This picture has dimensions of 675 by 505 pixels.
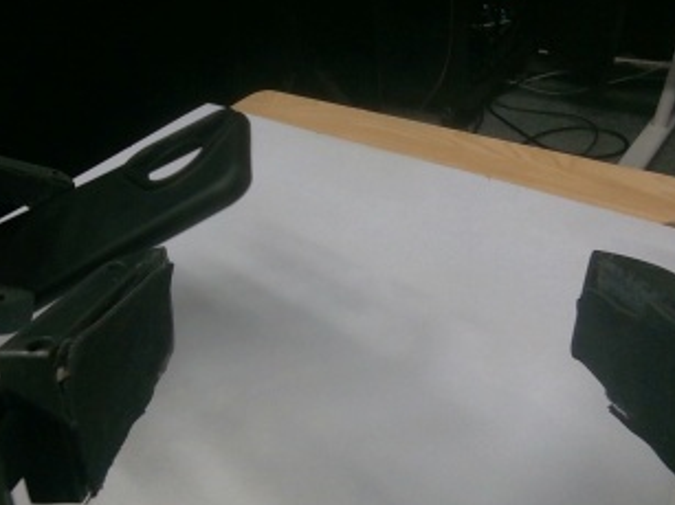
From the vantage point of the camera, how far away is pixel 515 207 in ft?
1.27

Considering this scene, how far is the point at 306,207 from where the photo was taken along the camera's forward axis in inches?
16.82

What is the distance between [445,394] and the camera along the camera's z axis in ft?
0.90

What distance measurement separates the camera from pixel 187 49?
1.28 meters

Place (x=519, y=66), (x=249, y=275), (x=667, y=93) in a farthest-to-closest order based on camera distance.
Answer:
(x=519, y=66)
(x=667, y=93)
(x=249, y=275)

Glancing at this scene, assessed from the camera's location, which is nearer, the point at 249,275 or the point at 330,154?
the point at 249,275

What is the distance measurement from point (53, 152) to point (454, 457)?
1.11m

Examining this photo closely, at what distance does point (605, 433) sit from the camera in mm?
246

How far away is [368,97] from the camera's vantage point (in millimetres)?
1613

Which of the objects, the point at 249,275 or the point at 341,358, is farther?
the point at 249,275

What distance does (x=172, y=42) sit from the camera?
48.50 inches

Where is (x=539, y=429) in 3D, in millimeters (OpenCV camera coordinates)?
(105, 92, 252)

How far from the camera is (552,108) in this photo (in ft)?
5.70

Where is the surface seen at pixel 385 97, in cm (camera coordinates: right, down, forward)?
(16.3, -52.7, 162.1)

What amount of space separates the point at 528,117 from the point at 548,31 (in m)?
0.42

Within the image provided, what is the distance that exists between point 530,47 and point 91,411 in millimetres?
2267

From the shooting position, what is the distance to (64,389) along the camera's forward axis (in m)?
0.06

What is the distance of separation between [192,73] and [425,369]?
1260 millimetres

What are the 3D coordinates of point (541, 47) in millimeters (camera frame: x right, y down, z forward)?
(876, -883, 2054)

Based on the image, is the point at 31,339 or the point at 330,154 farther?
the point at 330,154

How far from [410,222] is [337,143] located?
157mm

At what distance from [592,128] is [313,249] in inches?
61.31

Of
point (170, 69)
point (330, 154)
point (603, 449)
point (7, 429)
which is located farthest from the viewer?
point (170, 69)
